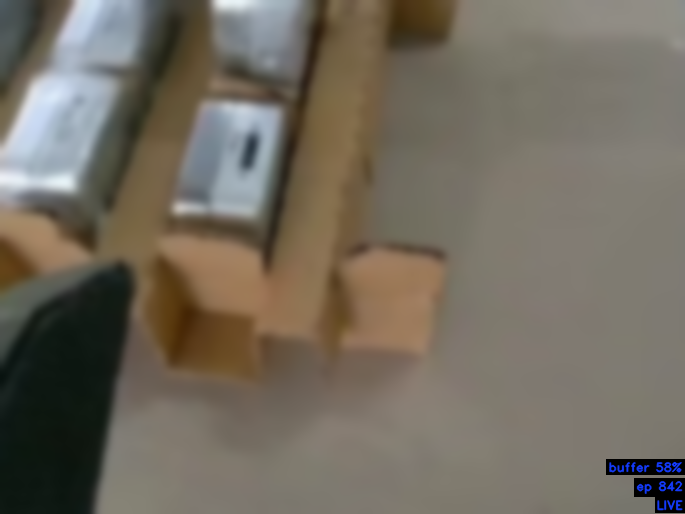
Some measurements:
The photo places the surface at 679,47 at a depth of 30.5 cm.
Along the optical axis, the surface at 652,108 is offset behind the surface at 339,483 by 8.1 cm.
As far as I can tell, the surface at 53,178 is 20.7 cm from the camera.
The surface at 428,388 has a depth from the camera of 22.2 cm.
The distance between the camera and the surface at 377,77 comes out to 26.5 cm.
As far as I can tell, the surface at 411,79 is 29.1 cm from the camera.
